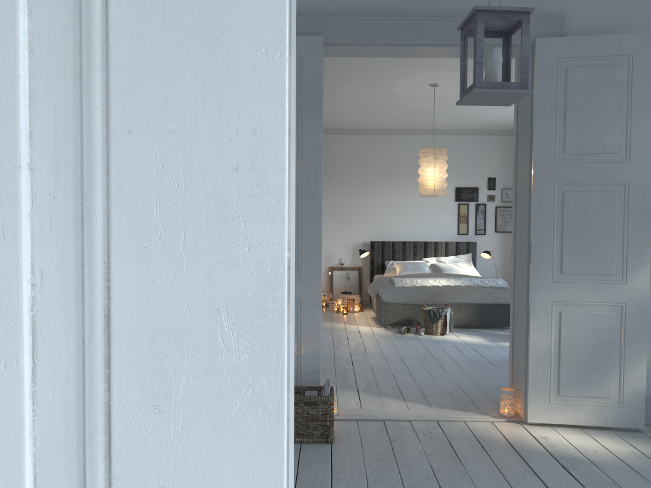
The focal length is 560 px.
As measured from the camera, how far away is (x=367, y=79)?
237 inches

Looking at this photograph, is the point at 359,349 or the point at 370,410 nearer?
the point at 370,410

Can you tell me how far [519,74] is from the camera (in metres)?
2.14

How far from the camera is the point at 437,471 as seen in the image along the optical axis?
9.15ft

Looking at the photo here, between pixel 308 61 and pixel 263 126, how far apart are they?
10.4 feet

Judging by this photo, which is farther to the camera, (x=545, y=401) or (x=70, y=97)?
(x=545, y=401)

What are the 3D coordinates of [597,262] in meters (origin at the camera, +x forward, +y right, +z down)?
(3.36, 1.62, 0.05)

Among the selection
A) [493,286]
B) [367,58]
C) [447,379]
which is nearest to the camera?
[447,379]

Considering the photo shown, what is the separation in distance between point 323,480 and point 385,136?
7.06m

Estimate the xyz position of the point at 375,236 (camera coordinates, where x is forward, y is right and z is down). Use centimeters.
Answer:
(907, 80, -28)

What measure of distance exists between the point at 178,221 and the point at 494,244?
9137mm

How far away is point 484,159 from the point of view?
9.02 m

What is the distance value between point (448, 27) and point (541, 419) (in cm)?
245

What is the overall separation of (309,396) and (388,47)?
2140 mm

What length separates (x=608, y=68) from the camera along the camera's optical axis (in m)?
3.31

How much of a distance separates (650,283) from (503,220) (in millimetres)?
5671

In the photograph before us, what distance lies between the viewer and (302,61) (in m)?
3.37

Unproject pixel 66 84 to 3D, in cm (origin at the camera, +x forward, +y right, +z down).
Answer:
(39, -18, -12)

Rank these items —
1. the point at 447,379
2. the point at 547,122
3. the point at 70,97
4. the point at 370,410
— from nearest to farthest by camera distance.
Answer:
the point at 70,97 < the point at 547,122 < the point at 370,410 < the point at 447,379

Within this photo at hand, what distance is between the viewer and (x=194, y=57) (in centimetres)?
38

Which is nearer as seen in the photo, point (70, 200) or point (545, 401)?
point (70, 200)

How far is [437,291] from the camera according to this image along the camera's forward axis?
271 inches

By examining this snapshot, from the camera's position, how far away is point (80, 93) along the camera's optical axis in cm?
39
